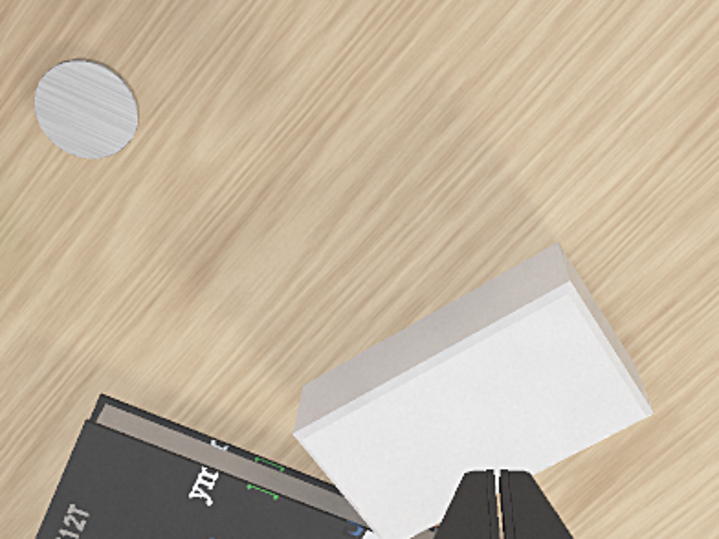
Prompt: Depth to the spot at x=171, y=532, please.
Response: 22.8 centimeters.

Prompt: Depth to the block at x=472, y=396, please.
Response: 19.6 centimeters.

Prompt: Depth to the spot at x=463, y=428, please.
Response: 19.9 centimeters.

